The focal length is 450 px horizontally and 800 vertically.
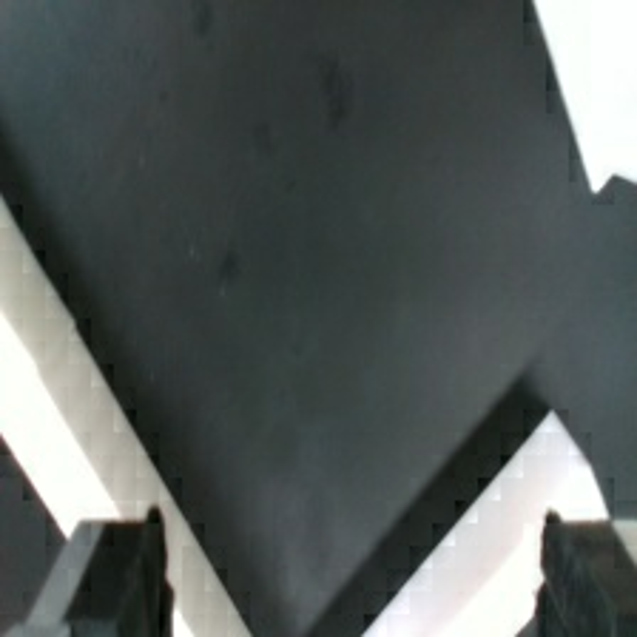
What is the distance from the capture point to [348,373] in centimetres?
20.1

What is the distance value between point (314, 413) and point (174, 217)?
77 millimetres

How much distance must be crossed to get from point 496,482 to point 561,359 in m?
0.043

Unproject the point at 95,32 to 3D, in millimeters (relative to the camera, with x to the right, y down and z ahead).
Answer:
(-87, -61, 173)

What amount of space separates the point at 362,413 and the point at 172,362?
0.086 meters

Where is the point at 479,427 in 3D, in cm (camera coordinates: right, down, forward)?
(7.2, 3.0, 20.8)

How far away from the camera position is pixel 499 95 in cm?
18.2

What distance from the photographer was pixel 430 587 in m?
0.210

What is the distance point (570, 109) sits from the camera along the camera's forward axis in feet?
0.603

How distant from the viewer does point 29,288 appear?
17.9 cm

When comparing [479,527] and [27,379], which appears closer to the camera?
[27,379]

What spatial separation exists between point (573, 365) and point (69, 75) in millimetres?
224

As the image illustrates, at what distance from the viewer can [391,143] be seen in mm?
184

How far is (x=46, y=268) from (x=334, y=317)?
0.397 feet

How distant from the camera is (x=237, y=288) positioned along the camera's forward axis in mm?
192

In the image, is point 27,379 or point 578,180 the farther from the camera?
point 578,180

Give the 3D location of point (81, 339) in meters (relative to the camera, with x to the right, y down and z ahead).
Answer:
(-0.104, 0.006, 0.194)

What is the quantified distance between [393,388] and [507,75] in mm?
87

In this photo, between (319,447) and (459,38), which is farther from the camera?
(319,447)

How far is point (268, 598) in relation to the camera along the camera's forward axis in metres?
0.221

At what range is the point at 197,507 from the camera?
211mm
